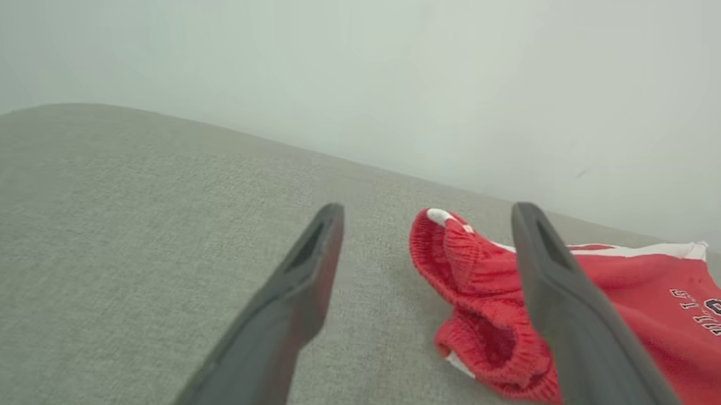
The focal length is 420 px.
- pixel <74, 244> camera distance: 243 mm
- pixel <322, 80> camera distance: 532 mm
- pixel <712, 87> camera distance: 464 mm
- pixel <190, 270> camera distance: 239 mm
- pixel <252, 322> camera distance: 75 mm
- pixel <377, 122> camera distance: 549 mm
